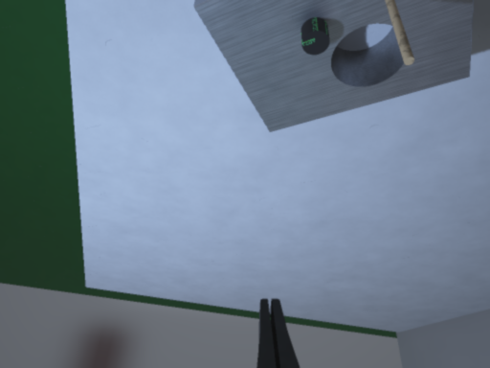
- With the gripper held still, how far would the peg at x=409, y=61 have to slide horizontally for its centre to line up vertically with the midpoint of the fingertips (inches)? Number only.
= 3
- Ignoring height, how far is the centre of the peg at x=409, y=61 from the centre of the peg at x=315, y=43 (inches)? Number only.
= 2
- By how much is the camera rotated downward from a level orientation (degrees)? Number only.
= 34
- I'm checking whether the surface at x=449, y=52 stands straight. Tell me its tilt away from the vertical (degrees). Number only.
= 90
